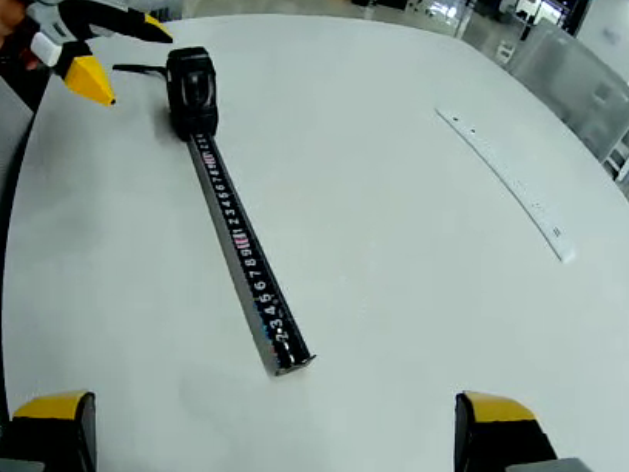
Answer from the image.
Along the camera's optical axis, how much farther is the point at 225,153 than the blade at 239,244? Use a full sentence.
The point at 225,153 sits deeper in the scene than the blade at 239,244, by 7.1 cm.
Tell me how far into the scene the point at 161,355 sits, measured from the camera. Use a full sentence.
Looking through the camera, the point at 161,355 is about 19.0 cm away.
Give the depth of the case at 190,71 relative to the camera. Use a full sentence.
The estimated depth of the case at 190,71 from the camera is 26.9 cm.
